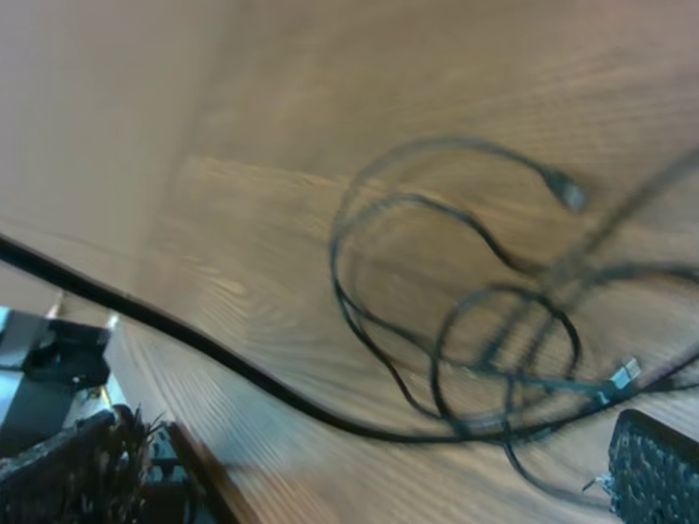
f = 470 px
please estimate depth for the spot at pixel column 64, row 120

around 84.1 cm

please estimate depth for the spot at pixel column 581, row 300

around 28.4 cm

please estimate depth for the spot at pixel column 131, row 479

around 9.1 cm

